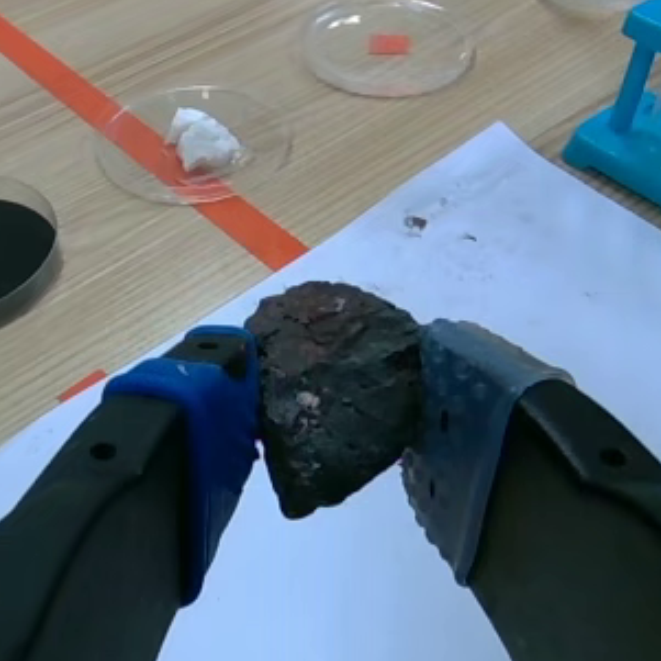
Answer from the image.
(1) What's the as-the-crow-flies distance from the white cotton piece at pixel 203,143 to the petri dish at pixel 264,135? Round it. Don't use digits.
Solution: four centimetres
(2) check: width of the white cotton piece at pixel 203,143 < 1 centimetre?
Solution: nope
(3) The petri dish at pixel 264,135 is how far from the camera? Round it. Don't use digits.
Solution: forty-one centimetres
